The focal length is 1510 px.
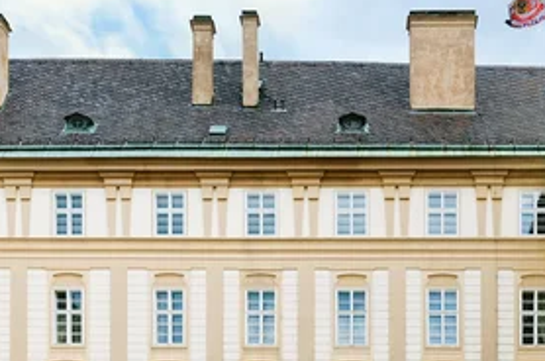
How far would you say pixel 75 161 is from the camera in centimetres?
4365

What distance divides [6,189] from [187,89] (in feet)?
22.5

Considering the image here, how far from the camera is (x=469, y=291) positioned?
4372cm

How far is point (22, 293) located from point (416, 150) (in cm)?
1220

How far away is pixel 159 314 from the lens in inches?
1727

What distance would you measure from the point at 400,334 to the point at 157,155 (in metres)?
8.74

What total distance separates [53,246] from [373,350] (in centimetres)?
978

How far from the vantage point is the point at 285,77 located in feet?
158

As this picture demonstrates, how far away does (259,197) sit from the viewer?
4411 cm

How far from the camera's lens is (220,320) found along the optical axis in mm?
43829

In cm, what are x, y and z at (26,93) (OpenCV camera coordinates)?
(-772, -274, 4720)

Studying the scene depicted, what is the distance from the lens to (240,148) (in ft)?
144

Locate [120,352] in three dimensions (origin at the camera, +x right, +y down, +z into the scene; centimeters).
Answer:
(-442, 499, 4365)

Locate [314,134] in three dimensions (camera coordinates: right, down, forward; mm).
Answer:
(1255, -1372, 45097)

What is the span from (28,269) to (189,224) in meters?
4.87

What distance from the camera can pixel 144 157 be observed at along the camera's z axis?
4365cm

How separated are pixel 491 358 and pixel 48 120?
15.0 m

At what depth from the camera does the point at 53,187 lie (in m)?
44.0
